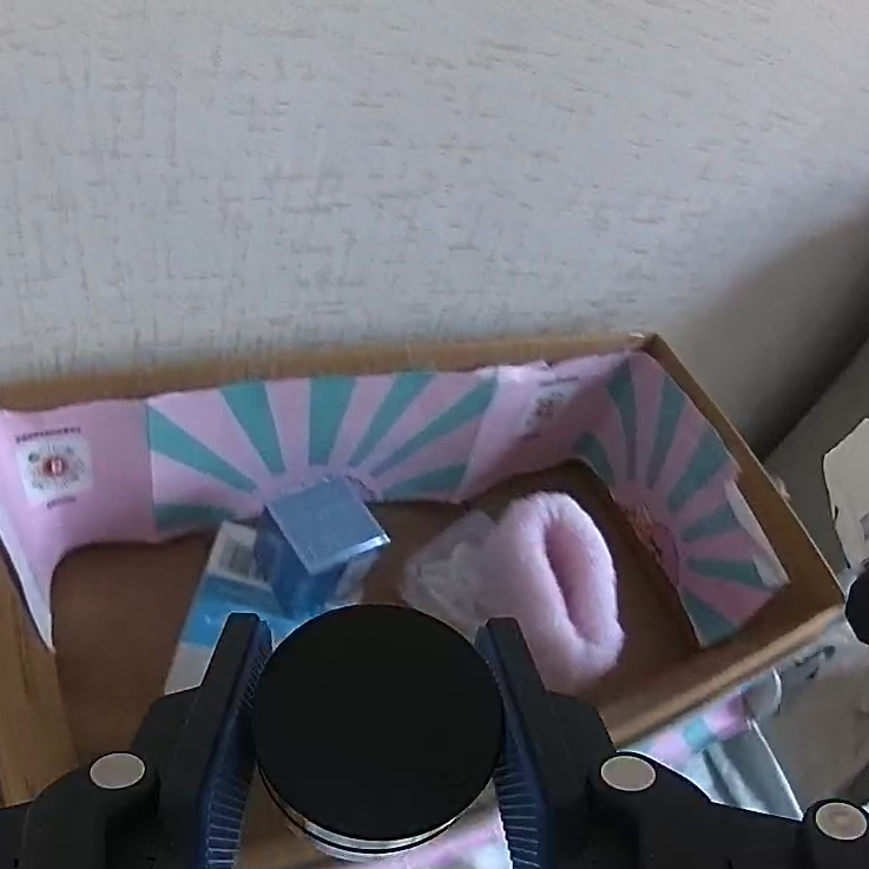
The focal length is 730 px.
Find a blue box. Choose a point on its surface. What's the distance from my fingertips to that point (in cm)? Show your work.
Where the fingertips would meet: pixel (373, 652), depth ≈ 13.1 cm
Blue box: pixel (316, 538), depth ≈ 27.2 cm
Forward = object depth - fingertip depth = 27.2 - 13.1 = 14.1 cm
Right of the fingertips ≈ -2.2 cm
Down from the fingertips ≈ -0.7 cm
Straight-line distance = √(forward² + right² + down²) = √(14.1² + (-2.2)² + (-0.7)²) = 14.3 cm
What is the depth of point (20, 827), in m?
0.07
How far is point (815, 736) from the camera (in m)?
0.54
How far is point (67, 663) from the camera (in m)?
0.27
